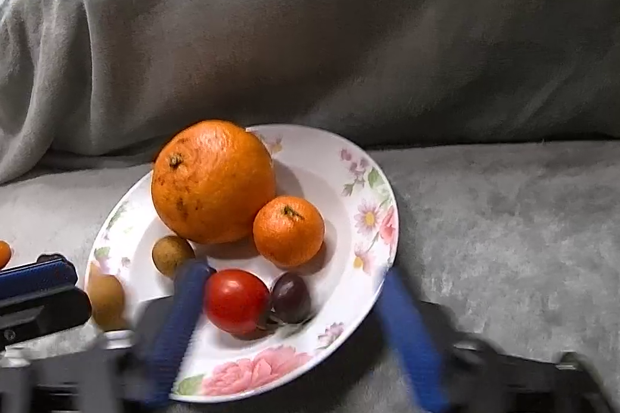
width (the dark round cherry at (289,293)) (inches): 0.7
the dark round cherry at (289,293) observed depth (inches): 6.3
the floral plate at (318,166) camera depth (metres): 0.226
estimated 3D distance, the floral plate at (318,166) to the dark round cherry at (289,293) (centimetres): 9.0
